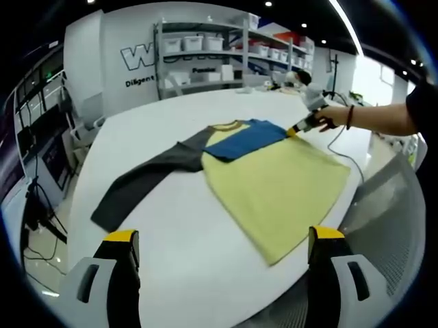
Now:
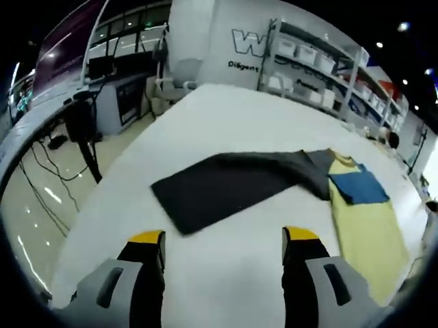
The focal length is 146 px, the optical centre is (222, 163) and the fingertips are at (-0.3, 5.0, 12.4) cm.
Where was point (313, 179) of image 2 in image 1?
[185, 161]
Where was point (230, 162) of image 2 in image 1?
[121, 181]
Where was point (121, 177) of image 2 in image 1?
[76, 223]
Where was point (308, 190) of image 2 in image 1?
[183, 171]
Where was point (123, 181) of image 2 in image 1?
[77, 224]
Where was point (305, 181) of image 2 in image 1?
[179, 166]
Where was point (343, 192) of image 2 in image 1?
[218, 156]
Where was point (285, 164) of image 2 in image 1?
[159, 162]
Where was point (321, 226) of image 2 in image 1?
[200, 194]
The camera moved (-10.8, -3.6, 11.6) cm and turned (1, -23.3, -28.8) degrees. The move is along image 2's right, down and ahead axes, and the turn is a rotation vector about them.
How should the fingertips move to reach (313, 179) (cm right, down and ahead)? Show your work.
Match in image 1: (185, 161)
Lens distortion: too large to triangulate
Estimated depth ≈ 22.3 cm
Right of the camera ≈ 16.2 cm
Down from the camera ≈ 2.8 cm
Offset = (right, down, depth) - fingertips = (16.2, 2.8, 22.3) - (-0.3, 5.0, 12.4) = (16.5, -2.2, 9.9) cm
Would closing now pinch that exact spot? no
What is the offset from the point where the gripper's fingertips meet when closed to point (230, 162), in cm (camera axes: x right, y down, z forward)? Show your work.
Match in image 1: (121, 181)
Lens distortion: too large to triangulate
Estimated depth ≈ 23.2 cm
Right of the camera = (x - centre x) * depth / focal length = (230 - 222) * 23.2 / 146 = 1.3 cm
Down from the camera = (y - centre y) * depth / focal length = (162 - 163) * 23.2 / 146 = -0.2 cm
Offset = (right, down, depth) - fingertips = (1.3, -0.2, 23.2) - (-0.3, 5.0, 12.4) = (1.6, -5.2, 10.8) cm
Would closing now pinch that exact spot? no
